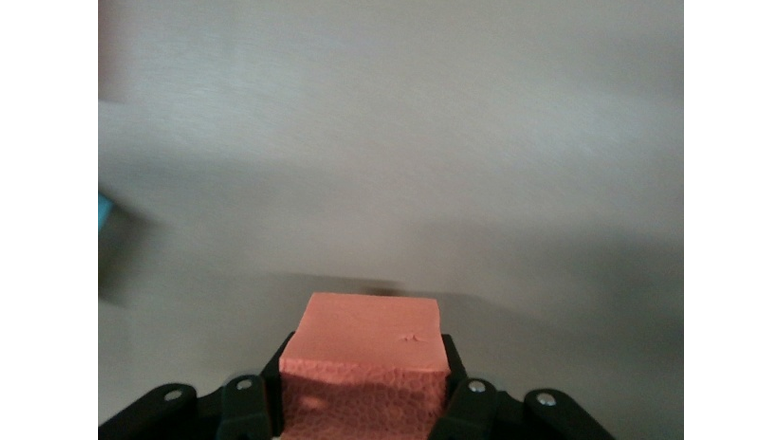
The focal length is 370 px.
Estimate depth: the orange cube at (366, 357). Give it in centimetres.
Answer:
About 12.8 cm.
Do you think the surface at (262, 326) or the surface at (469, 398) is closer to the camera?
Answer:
The surface at (469, 398).
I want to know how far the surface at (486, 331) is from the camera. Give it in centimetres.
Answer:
Maybe 22.0 cm.
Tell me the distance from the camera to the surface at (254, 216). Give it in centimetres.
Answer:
It's 21.5 cm away.
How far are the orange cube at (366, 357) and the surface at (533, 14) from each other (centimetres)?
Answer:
Best guess: 19.2 cm.
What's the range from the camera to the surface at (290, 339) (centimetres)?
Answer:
About 13.7 cm from the camera.
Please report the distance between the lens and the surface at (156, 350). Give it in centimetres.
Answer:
Close to 22.8 cm.
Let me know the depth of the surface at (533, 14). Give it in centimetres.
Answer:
I'd say 19.6 cm.
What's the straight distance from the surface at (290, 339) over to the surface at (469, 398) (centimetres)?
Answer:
6.8 cm
